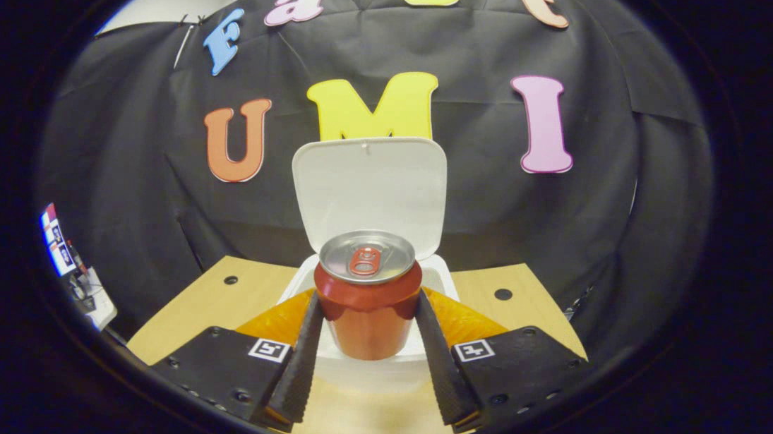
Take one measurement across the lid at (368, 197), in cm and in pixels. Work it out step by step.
Physical size ≈ 19.2 cm
Edges: (297, 197), (445, 197)
Size in the image = 445 - 297 = 148 px
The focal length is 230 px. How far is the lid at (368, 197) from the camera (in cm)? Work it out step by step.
Depth = focal length * physical size / size in the image = 230 * 19.2 / 148 = 29.8 cm
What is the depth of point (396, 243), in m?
0.128
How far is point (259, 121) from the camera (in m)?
0.616
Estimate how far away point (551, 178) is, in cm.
48.7
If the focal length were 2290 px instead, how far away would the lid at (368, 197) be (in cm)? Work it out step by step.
Depth = focal length * physical size / size in the image = 2290 * 19.2 / 148 = 297.1 cm
